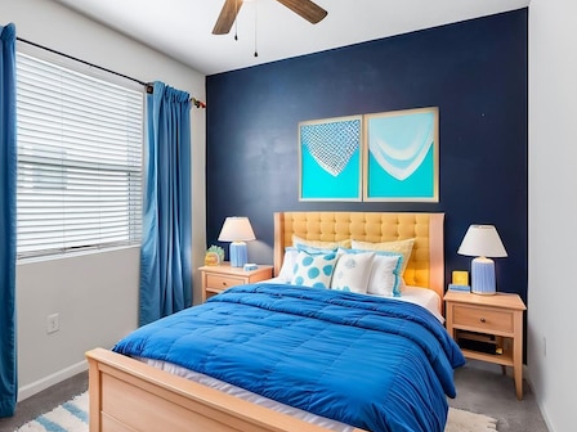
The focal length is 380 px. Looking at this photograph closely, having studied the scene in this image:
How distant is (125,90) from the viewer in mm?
3176

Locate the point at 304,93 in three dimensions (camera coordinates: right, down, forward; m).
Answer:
(0.15, -1.18, 3.65)

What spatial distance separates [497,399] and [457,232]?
3.95 ft

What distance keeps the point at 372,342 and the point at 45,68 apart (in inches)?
108

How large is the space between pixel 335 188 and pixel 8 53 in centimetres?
260

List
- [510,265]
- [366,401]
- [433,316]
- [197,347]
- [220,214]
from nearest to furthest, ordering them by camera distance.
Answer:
[366,401], [197,347], [433,316], [510,265], [220,214]

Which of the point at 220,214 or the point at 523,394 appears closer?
the point at 523,394

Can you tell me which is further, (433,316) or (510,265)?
(510,265)

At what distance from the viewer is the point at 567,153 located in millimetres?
1918

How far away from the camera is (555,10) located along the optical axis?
213 centimetres

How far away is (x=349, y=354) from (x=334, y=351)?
2.7 inches

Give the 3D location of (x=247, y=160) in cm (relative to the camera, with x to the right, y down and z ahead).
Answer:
(-43, -59, 395)

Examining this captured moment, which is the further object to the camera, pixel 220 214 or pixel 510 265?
pixel 220 214

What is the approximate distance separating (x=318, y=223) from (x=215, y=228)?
1.25 m

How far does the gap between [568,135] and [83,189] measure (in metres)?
3.09

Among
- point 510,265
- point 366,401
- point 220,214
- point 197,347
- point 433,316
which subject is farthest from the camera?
point 220,214

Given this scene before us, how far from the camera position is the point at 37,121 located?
98.5 inches

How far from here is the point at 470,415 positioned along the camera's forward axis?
230 centimetres

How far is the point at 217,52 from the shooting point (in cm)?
348

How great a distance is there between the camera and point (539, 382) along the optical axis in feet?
7.96

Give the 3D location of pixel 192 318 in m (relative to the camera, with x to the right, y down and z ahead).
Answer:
(-0.55, 0.58, 2.11)

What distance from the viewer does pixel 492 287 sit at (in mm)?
2768

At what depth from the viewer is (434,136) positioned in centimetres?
313
